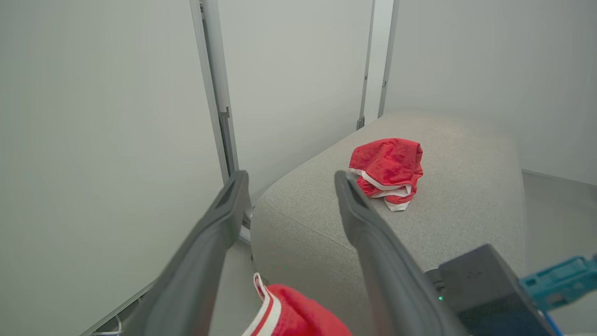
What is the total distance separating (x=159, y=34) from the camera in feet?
1.658

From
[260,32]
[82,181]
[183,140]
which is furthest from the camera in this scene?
[260,32]

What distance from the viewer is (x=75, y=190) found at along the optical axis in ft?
1.476

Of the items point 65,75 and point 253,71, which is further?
point 253,71

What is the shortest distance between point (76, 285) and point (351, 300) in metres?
0.607

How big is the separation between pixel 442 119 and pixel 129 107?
3.785 ft

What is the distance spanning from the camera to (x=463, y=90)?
1.150 metres

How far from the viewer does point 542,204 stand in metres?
0.969

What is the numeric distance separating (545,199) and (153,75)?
5.255ft

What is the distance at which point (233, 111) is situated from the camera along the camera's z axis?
727 mm

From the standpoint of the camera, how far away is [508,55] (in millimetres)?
995

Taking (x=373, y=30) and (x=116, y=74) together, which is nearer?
(x=116, y=74)

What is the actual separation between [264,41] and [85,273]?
0.792 metres

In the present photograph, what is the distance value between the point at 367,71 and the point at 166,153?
4.226 ft

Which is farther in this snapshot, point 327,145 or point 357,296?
point 327,145

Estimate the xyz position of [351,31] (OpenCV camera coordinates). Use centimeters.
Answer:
(27.3, -66.1, 116.1)

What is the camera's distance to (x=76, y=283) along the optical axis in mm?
485

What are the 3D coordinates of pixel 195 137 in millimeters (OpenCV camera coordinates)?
(-291, -64, 645)

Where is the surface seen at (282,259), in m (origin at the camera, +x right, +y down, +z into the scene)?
(-0.034, 0.223, 0.509)

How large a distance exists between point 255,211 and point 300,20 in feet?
2.361

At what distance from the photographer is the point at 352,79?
1307 mm

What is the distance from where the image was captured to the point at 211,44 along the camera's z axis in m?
0.616

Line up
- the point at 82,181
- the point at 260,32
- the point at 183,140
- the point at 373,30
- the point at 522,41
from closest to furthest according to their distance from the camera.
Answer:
the point at 82,181 → the point at 183,140 → the point at 260,32 → the point at 522,41 → the point at 373,30
